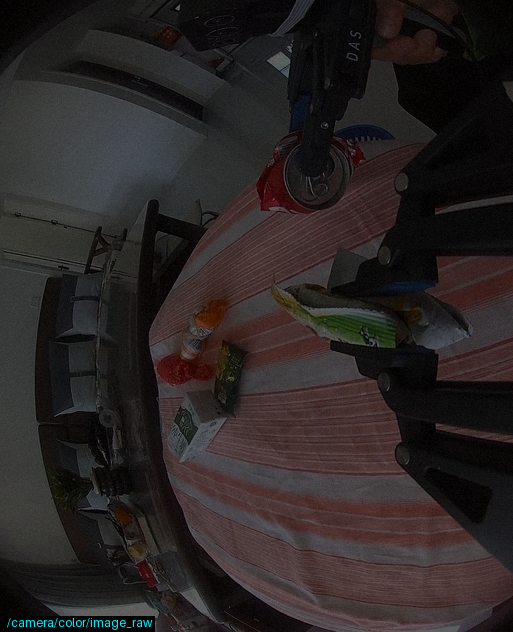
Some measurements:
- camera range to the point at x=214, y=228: 34cm
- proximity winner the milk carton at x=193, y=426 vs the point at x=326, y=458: The point at x=326, y=458
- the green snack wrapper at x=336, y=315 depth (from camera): 9cm
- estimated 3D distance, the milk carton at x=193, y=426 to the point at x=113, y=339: 61cm
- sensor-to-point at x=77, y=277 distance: 151cm
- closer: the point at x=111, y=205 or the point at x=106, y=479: The point at x=106, y=479
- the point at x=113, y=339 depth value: 68cm
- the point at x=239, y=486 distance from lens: 25cm
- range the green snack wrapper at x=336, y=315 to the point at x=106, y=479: 80cm
